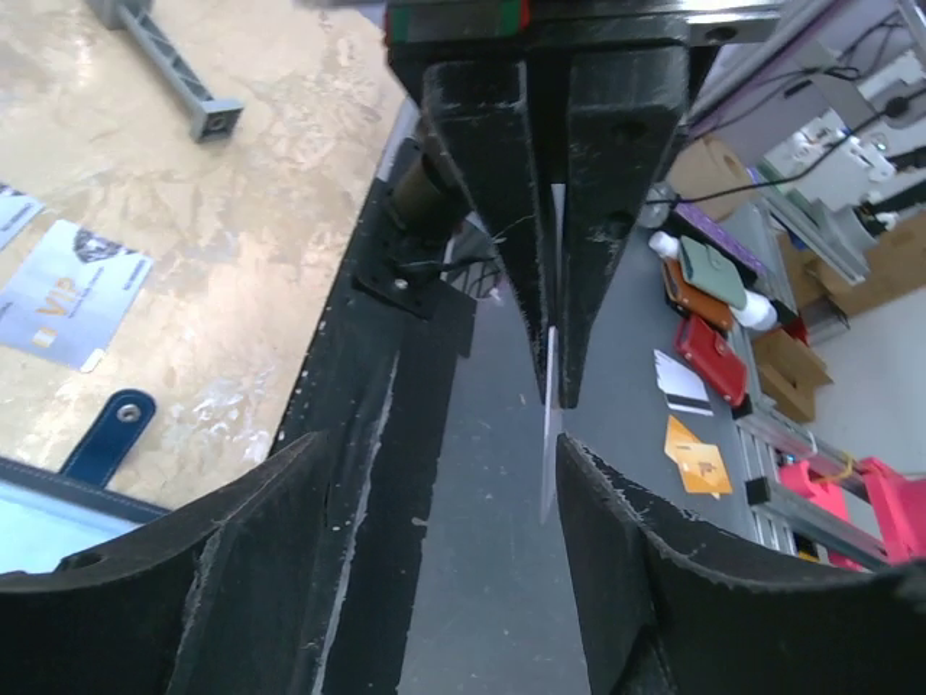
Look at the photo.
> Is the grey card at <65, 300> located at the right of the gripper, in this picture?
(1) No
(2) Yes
(1)
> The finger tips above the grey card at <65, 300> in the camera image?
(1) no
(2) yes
(1)
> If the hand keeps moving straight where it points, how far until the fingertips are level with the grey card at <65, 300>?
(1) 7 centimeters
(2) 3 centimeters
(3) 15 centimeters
(3)
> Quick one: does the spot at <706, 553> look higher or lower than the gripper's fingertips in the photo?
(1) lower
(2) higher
(1)
